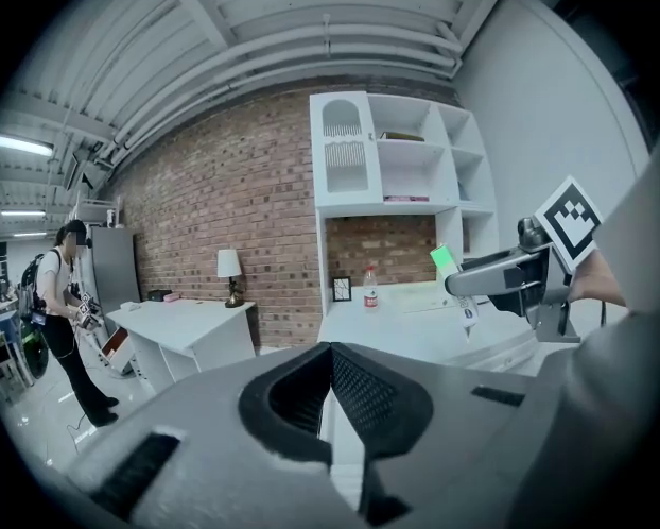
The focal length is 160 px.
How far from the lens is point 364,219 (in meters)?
0.98

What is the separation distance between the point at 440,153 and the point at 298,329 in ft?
4.66

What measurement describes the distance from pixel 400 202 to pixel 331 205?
1.040 ft

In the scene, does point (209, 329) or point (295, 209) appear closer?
point (209, 329)

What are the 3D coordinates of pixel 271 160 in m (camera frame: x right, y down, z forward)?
(-0.411, -0.725, 0.969)

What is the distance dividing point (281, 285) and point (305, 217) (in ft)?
1.57

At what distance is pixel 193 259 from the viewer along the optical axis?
3.532 feet

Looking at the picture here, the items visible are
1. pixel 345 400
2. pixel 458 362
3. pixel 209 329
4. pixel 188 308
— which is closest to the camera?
pixel 345 400

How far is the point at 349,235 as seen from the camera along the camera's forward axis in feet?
3.27

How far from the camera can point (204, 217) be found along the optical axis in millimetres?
1035

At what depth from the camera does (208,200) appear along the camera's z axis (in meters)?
1.02

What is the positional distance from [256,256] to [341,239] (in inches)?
23.13

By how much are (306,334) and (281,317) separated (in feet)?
0.70

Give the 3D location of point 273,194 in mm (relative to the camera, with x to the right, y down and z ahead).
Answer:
(-381, -468, 993)

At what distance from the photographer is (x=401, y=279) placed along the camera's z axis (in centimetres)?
100.8

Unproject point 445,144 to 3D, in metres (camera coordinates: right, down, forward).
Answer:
(0.609, -0.633, 0.621)

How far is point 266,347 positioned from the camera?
3.643 ft

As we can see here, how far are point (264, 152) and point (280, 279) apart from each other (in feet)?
3.03

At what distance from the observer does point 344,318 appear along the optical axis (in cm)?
72.0

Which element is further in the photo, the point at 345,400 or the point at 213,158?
the point at 213,158

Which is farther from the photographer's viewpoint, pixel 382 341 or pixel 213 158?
pixel 213 158

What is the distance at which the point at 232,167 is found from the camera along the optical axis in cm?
98.4

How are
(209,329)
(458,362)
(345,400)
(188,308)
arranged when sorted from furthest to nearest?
(188,308)
(209,329)
(458,362)
(345,400)
